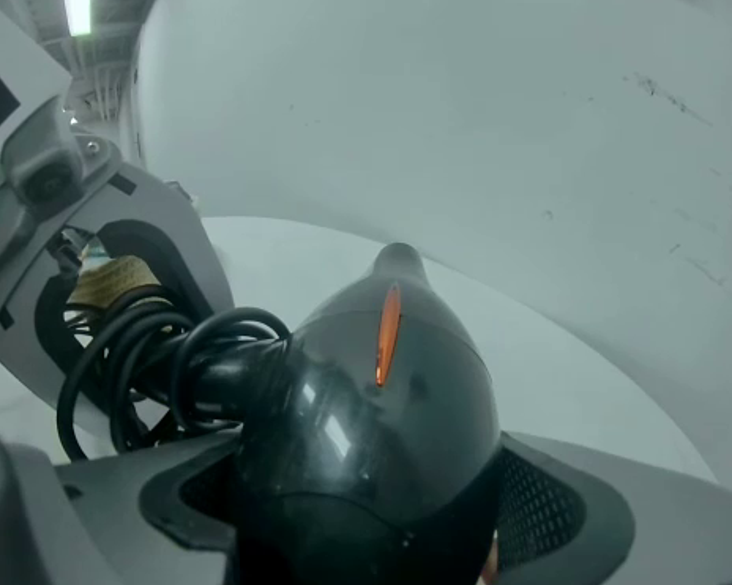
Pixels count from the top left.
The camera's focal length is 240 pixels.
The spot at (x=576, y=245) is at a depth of 230 mm.
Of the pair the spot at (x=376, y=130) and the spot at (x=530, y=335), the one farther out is the spot at (x=376, y=130).
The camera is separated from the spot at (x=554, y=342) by 244 mm.
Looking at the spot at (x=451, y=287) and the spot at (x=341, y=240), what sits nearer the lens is the spot at (x=451, y=287).
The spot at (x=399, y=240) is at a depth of 398 mm.
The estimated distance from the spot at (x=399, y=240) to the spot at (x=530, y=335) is 247 mm.
